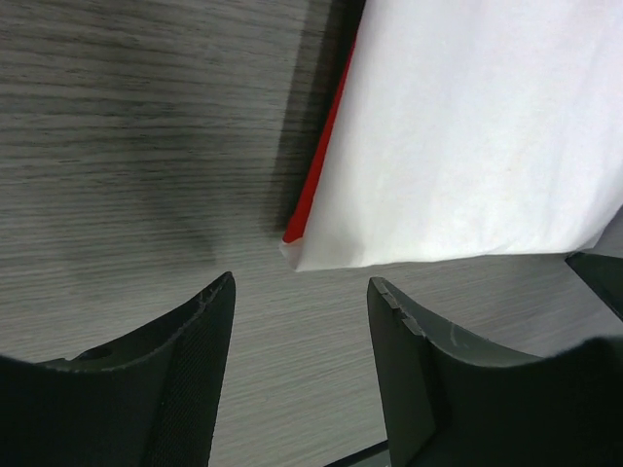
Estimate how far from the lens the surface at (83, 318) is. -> 14.3 cm
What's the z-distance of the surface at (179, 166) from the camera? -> 12.9 cm
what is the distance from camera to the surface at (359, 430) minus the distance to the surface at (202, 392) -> 20.7 cm
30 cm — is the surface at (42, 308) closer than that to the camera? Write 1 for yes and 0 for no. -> 1
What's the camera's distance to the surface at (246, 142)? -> 13.6 cm
